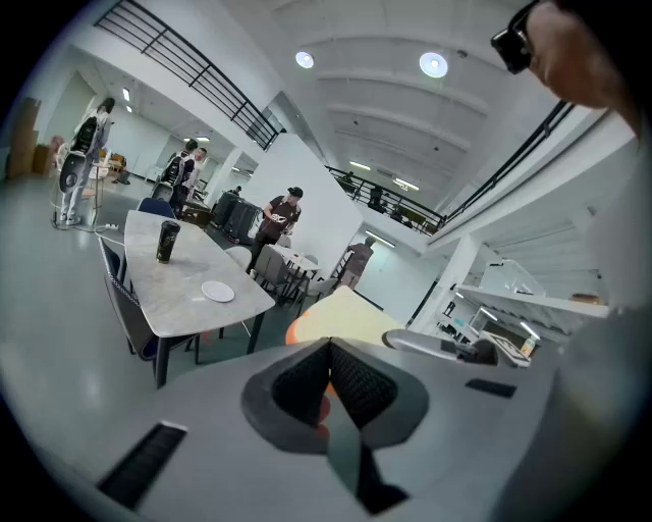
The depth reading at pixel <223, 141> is 3.08m.
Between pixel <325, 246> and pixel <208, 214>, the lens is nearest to pixel <208, 214>.
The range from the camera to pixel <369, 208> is 4.23m.
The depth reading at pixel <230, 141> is 3.10m.
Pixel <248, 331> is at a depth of 1.30m.
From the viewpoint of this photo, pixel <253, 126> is 3.46m away.
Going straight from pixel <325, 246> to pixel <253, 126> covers 4.27m.
